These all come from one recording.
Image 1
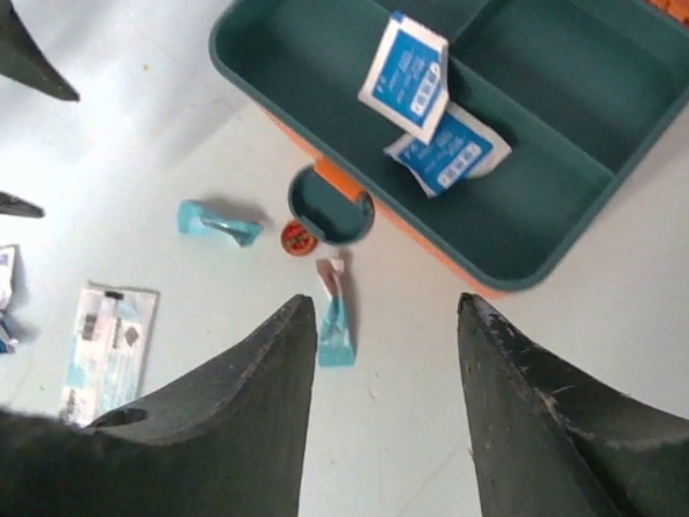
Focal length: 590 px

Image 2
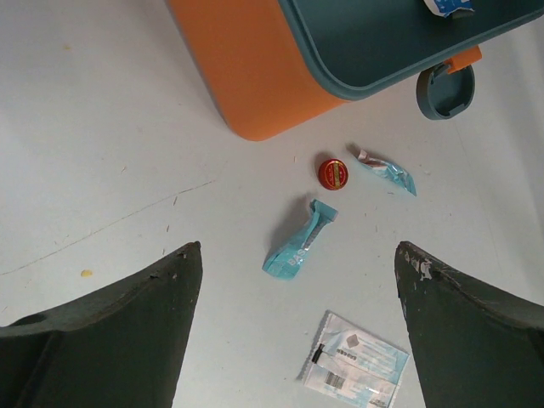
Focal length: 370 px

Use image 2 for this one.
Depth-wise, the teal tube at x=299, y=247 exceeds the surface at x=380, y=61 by 89 millimetres.
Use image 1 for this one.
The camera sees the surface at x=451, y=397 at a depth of 385 millimetres.
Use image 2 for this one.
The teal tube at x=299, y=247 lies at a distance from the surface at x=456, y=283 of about 185 millimetres.
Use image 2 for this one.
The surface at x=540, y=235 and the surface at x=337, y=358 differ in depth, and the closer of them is the surface at x=337, y=358.
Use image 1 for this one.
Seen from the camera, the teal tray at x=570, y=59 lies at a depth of 294 millimetres.
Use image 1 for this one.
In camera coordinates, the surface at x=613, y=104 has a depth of 285 millimetres.
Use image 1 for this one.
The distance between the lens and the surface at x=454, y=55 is 295 millimetres.
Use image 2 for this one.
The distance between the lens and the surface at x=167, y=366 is 114 millimetres.
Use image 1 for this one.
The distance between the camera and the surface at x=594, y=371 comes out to 368 millimetres.
